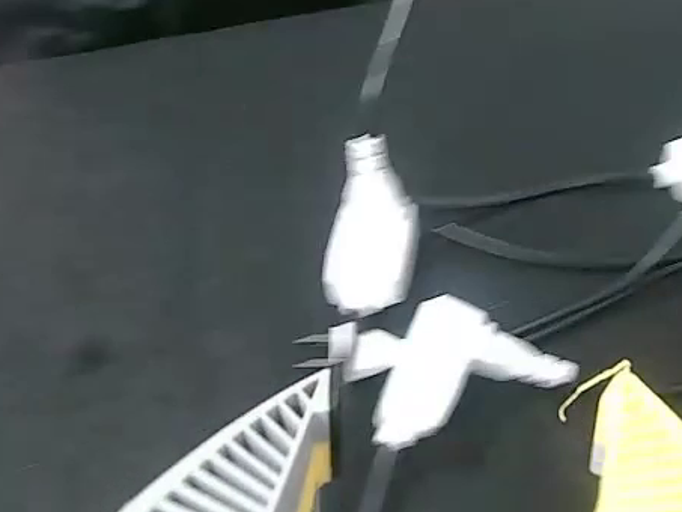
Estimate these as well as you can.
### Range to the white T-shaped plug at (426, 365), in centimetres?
26.2 centimetres

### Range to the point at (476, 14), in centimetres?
45.1 centimetres

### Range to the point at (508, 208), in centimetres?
33.6 centimetres

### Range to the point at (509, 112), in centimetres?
38.2 centimetres

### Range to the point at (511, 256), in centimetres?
31.5 centimetres

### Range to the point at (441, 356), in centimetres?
26.4 centimetres

